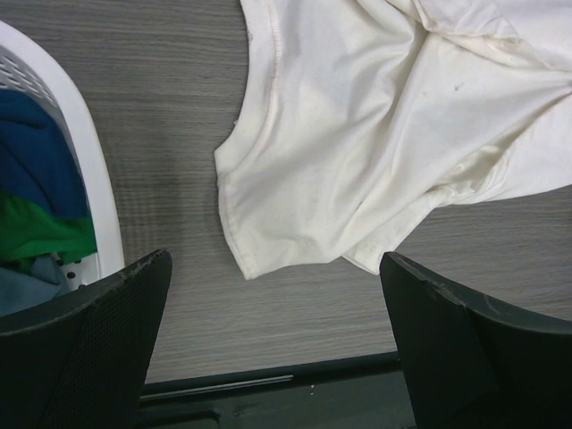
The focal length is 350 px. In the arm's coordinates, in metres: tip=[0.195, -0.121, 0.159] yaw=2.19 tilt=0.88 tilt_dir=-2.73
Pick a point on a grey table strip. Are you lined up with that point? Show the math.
Grey table strip: pixel (157, 67)
Going straight down, the gripper lands at: (242, 236)
Gap right in the image ≈ -0.063 m
Gap up in the image ≈ 0.129 m
Image right, in the arm's axes = (cos(yaw), sin(yaw)) = (cos(2.19), sin(2.19)) = (-0.580, 0.814)
Image up, in the arm's axes = (-sin(yaw), cos(yaw)) = (-0.814, -0.580)
Move = gap right × image right + gap up × image up = -0.063 × (-0.580, 0.814) + 0.129 × (-0.814, -0.580) = (-0.068, -0.126) m
Goal = tip + move = (0.195, -0.121) + (-0.068, -0.126) = (0.127, -0.247) m
Length of the move = √((-0.068)² + (-0.126)²) = 0.143 m
Lined up (within 0.02 m)? 0.143 ≥ 0.02, so no
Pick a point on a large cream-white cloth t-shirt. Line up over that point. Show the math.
Large cream-white cloth t-shirt: pixel (390, 111)
Going straight down, the gripper lands at: (242, 236)
Gap right in the image ≈ 0.135 m
Gap up in the image ≈ 0.109 m
Image right, in the arm's axes = (cos(yaw), sin(yaw)) = (cos(2.19), sin(2.19)) = (-0.580, 0.814)
Image up, in the arm's axes = (-sin(yaw), cos(yaw)) = (-0.814, -0.580)
Move = gap right × image right + gap up × image up = 0.135 × (-0.580, 0.814) + 0.109 × (-0.814, -0.580) = (-0.167, 0.047) m
Goal = tip + move = (0.195, -0.121) + (-0.167, 0.047) = (0.028, -0.074) m
Length of the move = √((-0.167)² + 0.047²) = 0.173 m
Lined up before moving (within 0.02 m)? 0.173 ≥ 0.02, so no
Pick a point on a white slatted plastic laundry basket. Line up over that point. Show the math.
White slatted plastic laundry basket: pixel (30, 71)
Going straight down, the gripper lands at: (242, 236)
Gap right in the image ≈ -0.118 m
Gap up in the image ≈ 0.093 m
Image right, in the arm's axes = (cos(yaw), sin(yaw)) = (cos(2.19), sin(2.19)) = (-0.580, 0.814)
Image up, in the arm's axes = (-sin(yaw), cos(yaw)) = (-0.814, -0.580)
Move = gap right × image right + gap up × image up = -0.118 × (-0.580, 0.814) + 0.093 × (-0.814, -0.580) = (-0.007, -0.150) m
Goal = tip + move = (0.195, -0.121) + (-0.007, -0.150) = (0.188, -0.271) m
Length of the move = √((-0.007)² + (-0.150)²) = 0.150 m
Lined up before moving (within 0.02 m)? 0.150 ≥ 0.02, so no
